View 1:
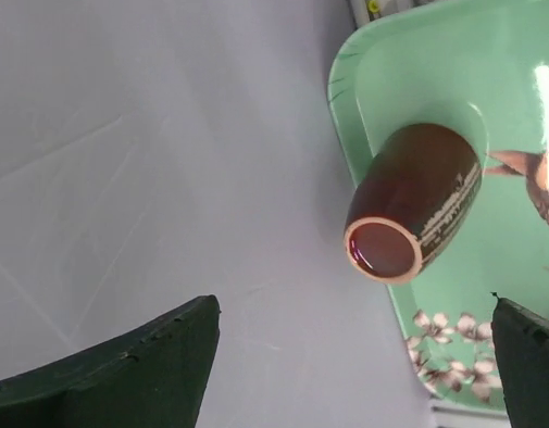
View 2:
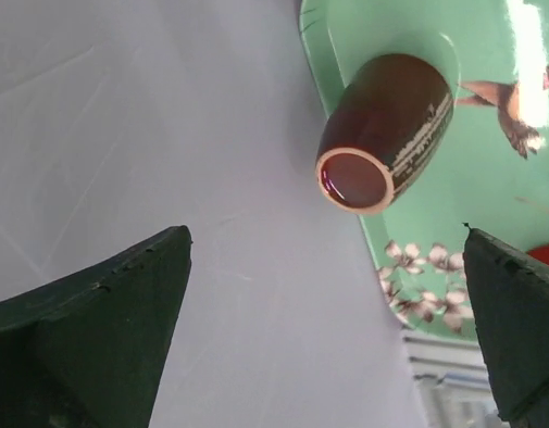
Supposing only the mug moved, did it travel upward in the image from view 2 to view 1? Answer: no
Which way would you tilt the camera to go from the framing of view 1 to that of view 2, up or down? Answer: down
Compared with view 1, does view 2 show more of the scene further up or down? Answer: down
